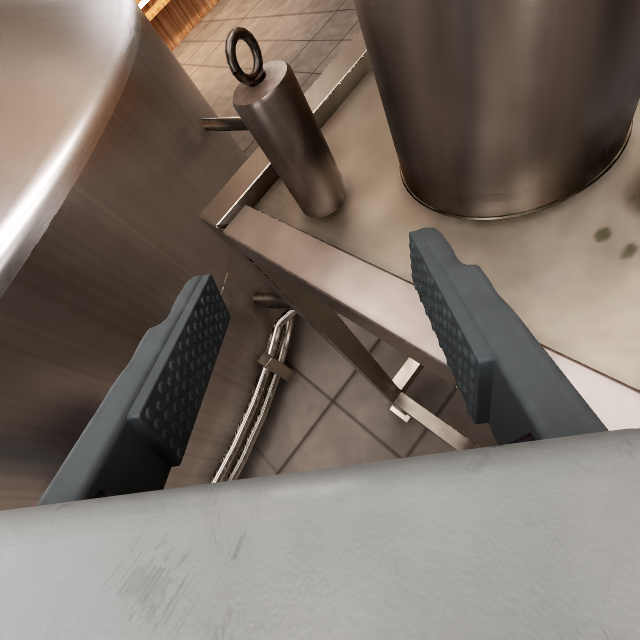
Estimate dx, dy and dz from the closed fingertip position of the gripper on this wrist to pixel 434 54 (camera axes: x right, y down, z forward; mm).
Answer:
(58, -109, 27)

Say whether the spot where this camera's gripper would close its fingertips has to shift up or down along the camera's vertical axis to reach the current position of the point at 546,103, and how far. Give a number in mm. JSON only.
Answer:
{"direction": "up", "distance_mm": 90}

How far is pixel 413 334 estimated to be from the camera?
228 mm

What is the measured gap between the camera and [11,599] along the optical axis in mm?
43

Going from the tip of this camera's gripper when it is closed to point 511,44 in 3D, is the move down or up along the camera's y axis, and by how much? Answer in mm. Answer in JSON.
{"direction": "up", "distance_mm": 102}

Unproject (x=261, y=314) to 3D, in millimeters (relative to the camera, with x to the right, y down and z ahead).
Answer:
(-206, -19, 1243)

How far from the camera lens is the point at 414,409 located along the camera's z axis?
0.919 m

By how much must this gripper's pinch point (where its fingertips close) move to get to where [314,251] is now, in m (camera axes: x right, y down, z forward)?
(-0.002, -0.038, 0.152)

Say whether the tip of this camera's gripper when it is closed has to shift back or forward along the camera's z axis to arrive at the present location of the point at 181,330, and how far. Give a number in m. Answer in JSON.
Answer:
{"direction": "back", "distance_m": 0.035}

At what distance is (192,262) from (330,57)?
2.022 metres

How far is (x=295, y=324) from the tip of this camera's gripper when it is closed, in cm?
128.9

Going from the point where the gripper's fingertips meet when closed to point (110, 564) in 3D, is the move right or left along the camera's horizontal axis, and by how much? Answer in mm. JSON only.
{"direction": "left", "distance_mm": 23}

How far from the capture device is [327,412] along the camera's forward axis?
1209mm

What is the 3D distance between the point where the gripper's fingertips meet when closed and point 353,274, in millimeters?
128

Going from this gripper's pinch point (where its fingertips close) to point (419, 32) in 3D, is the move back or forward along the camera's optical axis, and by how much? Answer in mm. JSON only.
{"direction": "forward", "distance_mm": 22}

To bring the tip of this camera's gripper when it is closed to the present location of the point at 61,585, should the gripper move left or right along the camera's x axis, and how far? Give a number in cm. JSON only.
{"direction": "left", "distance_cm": 2.9}

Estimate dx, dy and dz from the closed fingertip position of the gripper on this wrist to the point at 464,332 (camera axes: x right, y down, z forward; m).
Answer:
(0.036, 0.023, -0.064)

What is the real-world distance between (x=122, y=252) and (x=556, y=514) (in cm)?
89.2

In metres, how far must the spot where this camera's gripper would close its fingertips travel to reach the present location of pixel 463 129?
0.133

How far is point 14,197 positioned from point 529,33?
0.816 m
